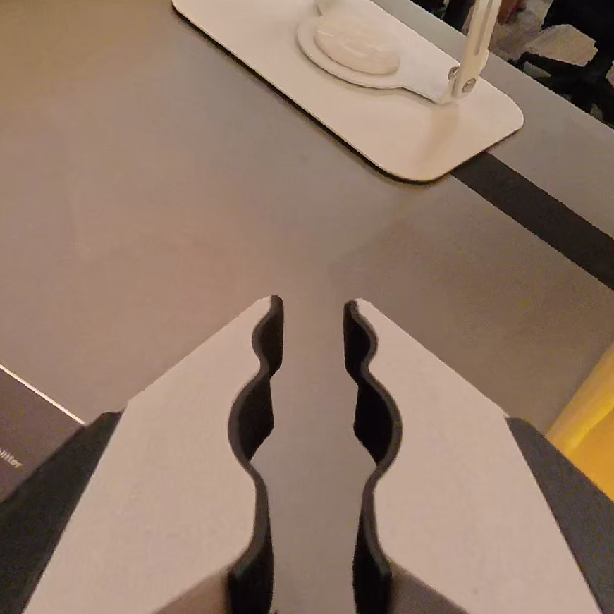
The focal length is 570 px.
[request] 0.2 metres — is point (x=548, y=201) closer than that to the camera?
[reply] no
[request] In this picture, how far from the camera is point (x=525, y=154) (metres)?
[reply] Point (x=525, y=154) has a depth from the camera of 0.402 metres.
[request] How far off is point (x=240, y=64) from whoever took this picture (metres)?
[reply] Along the camera's viewing axis, point (x=240, y=64) is 0.379 metres out.
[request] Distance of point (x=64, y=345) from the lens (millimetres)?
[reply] From where the picture was taken, point (x=64, y=345) is about 218 millimetres away.
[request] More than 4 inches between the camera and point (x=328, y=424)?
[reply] yes
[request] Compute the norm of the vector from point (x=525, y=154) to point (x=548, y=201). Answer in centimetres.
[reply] The straight-line distance between point (x=525, y=154) and point (x=548, y=201) is 5.0 centimetres.
